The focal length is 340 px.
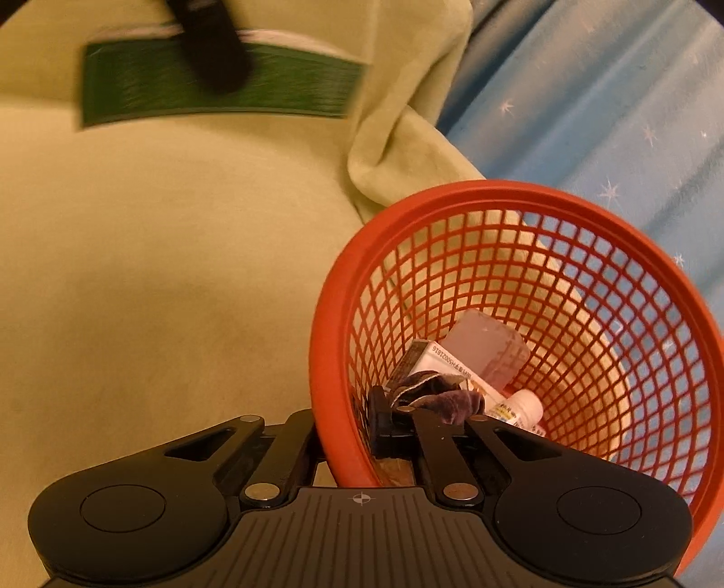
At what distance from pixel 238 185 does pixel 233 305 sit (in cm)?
19.1

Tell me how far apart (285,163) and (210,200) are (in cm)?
19.4

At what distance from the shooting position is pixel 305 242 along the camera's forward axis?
1.154 feet

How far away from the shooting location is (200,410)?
0.174 meters

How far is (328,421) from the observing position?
0.085 meters

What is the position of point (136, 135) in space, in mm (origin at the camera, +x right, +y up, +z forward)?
(-277, 225, 284)

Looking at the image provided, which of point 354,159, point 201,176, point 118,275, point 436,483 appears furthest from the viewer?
point 354,159

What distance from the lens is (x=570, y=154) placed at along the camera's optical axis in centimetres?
41.1

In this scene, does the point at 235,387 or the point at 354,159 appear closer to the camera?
the point at 235,387

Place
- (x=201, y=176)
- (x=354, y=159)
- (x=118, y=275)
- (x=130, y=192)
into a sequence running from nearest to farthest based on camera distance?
(x=118, y=275), (x=130, y=192), (x=201, y=176), (x=354, y=159)

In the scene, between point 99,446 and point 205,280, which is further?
point 205,280

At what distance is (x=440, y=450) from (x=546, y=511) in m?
0.031

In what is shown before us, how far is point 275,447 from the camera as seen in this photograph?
7.5 cm

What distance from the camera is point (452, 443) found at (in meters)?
0.078

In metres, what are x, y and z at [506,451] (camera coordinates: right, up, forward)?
(0.032, -0.030, 0.070)

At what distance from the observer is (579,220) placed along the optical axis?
0.162m

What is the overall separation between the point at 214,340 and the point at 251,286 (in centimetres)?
6.9

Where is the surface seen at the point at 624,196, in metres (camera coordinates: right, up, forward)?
(0.392, 0.193, 0.374)

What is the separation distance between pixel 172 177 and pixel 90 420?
0.863 ft

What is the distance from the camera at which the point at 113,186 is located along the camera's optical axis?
0.224 meters

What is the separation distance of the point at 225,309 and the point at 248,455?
0.179 m

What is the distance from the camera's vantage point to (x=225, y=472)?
2.50 inches

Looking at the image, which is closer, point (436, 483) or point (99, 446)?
point (436, 483)
